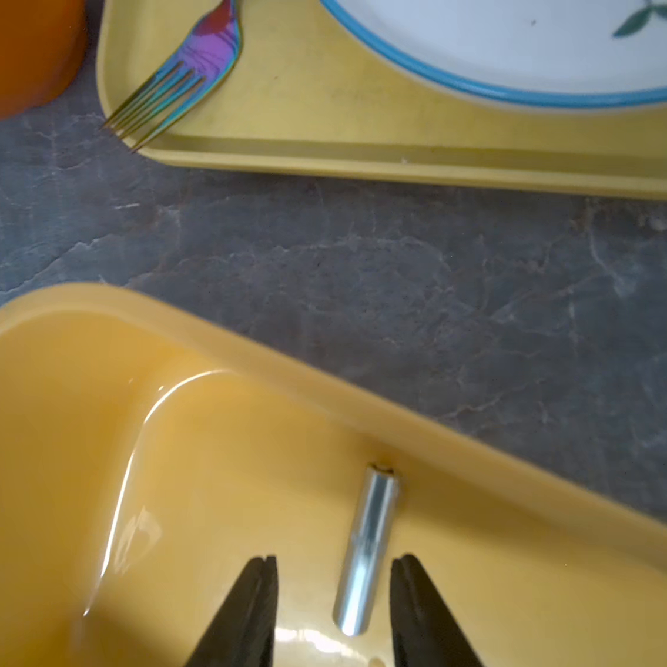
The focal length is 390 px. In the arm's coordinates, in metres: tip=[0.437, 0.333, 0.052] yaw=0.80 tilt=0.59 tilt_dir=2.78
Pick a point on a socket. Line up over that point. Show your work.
Socket: at (368, 550)
Spot straight below the gripper: (356, 535)
Gap right in the picture ≈ 0.003 m
Gap up in the picture ≈ -0.004 m
Picture right, in the arm's axes = (cos(yaw), sin(yaw)) = (cos(0.80), sin(0.80)) = (0.697, 0.717)
Picture up, in the arm's axes = (-sin(yaw), cos(yaw)) = (-0.717, 0.697)
Move = gap right × picture right + gap up × picture up = 0.003 × (0.697, 0.717) + (-0.004) × (-0.717, 0.697) = (0.005, -0.001) m
New position = tip + move = (0.437, 0.333) + (0.005, -0.001) = (0.442, 0.332) m
Length of the move = √(0.005² + (-0.001)²) = 0.005 m
Lined up to begin with (within 0.02 m)? 0.005 < 0.02, so yes
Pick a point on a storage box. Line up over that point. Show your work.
Storage box: at (23, 463)
Spot straight below the gripper: (356, 535)
Gap right in the picture ≈ -0.092 m
Gap up in the picture ≈ 0.020 m
Picture right, in the arm's axes = (cos(yaw), sin(yaw)) = (cos(0.80), sin(0.80)) = (0.697, 0.717)
Picture up, in the arm's axes = (-sin(yaw), cos(yaw)) = (-0.717, 0.697)
Move = gap right × picture right + gap up × picture up = -0.092 × (0.697, 0.717) + 0.020 × (-0.717, 0.697) = (-0.078, -0.052) m
New position = tip + move = (0.437, 0.333) + (-0.078, -0.052) = (0.359, 0.281) m
Length of the move = √((-0.078)² + (-0.052)²) = 0.094 m
Lined up to begin with (within 0.02 m)? 0.094 ≥ 0.02, so no
